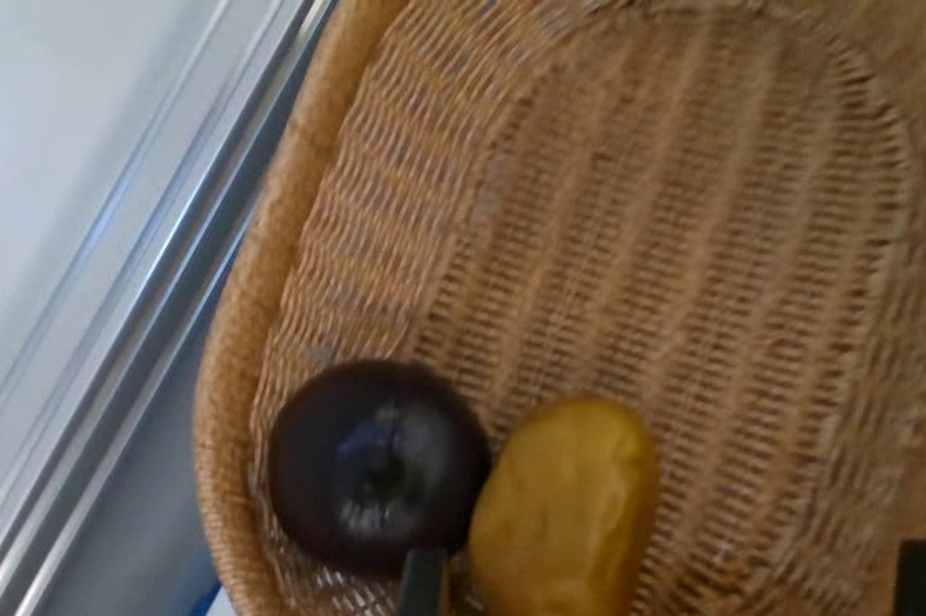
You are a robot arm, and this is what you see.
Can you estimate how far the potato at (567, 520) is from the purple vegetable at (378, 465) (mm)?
66 mm or so.
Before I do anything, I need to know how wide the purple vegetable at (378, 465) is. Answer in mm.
roughly 75 mm
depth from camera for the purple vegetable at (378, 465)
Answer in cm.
Its depth is about 34.3 cm.
